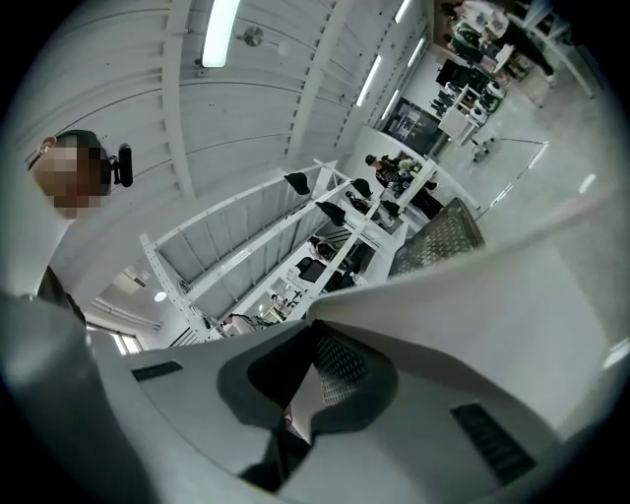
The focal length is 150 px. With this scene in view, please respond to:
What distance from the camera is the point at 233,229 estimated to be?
118.7 centimetres

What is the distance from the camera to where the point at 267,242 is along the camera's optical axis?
877 mm

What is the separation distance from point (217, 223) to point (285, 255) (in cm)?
71.3

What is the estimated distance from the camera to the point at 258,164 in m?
2.07

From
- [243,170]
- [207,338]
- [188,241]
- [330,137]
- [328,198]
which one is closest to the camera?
[207,338]

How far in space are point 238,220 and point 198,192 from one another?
3.444ft

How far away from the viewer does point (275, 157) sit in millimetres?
2248

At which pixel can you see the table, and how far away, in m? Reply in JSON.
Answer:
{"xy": [437, 236], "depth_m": 0.699}

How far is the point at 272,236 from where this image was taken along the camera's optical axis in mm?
896

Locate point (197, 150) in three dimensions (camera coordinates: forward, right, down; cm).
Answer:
(119.1, -130.6, -110.2)

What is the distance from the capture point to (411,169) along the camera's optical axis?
1.51m

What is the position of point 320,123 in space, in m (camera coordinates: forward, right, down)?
(2.384, 0.086, -2.470)

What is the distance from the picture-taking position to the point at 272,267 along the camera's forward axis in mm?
1356

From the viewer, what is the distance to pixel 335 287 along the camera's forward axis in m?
1.81

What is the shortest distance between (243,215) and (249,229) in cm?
23.4

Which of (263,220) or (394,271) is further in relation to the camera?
(263,220)

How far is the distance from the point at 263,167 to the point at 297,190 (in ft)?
4.77

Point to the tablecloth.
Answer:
[511, 305]

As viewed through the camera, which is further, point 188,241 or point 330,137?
point 330,137
